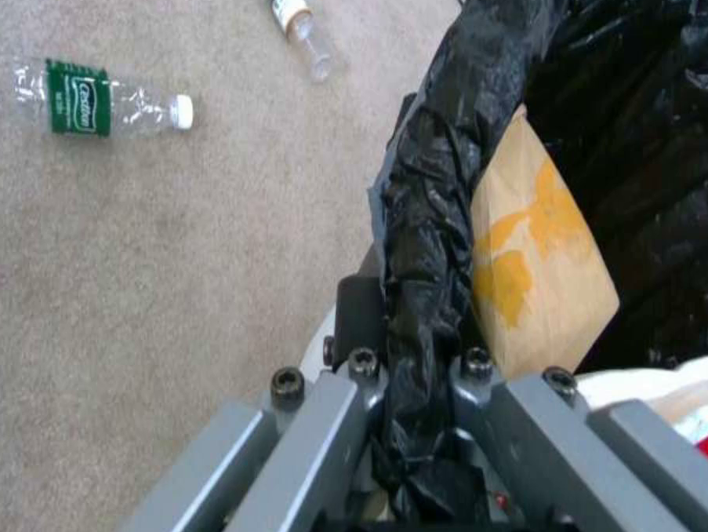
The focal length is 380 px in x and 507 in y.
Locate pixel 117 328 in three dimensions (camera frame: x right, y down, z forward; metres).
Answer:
(-0.244, 0.048, 0.394)

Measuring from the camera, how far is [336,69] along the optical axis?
698mm

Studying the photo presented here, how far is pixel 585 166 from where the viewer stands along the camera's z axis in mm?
180

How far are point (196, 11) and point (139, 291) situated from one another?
36.3 centimetres

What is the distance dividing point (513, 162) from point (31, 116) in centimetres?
51.9

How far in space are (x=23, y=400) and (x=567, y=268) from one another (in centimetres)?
43.4

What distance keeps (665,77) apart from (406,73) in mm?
685

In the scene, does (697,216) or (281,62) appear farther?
(281,62)

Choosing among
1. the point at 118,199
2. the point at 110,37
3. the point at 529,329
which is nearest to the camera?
the point at 529,329

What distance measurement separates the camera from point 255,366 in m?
0.447

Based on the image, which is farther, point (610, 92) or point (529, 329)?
point (610, 92)

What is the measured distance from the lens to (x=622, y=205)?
0.598ft

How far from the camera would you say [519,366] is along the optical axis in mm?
127

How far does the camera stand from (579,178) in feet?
0.601

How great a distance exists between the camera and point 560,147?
0.586ft

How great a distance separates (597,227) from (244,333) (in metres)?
0.373

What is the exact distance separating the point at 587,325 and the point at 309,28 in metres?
0.652

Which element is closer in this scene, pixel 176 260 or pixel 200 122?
pixel 176 260

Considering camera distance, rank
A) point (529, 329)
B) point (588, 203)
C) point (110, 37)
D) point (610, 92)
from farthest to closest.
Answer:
1. point (110, 37)
2. point (588, 203)
3. point (610, 92)
4. point (529, 329)

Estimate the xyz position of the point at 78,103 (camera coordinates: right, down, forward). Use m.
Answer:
(-0.289, -0.127, 0.403)

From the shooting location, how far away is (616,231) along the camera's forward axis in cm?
18.8

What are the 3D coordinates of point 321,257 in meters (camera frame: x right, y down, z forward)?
(-0.046, -0.009, 0.544)

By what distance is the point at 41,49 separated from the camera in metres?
0.462
